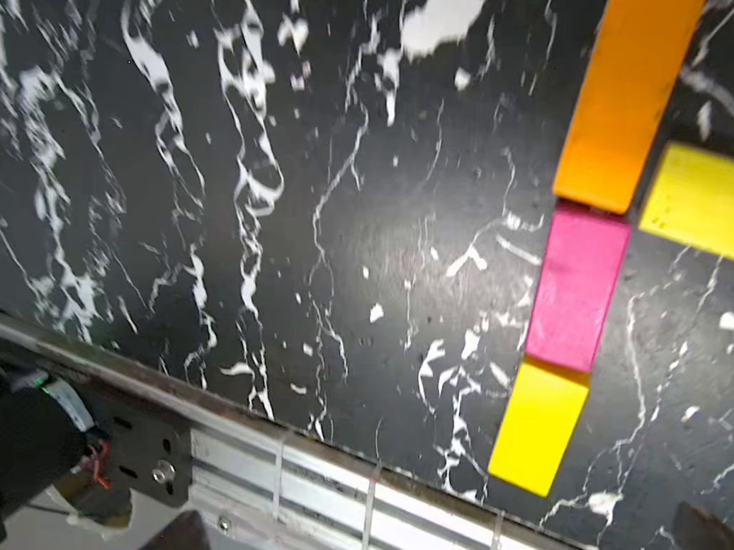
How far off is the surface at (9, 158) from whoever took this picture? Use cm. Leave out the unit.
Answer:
31.9
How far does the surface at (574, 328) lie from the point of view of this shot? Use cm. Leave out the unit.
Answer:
18.3
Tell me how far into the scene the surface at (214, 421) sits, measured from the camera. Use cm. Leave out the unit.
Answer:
32.4
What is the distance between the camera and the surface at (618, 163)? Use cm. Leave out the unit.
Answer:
15.7
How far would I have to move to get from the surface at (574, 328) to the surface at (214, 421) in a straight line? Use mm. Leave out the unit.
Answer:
235
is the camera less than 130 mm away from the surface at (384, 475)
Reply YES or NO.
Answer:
NO
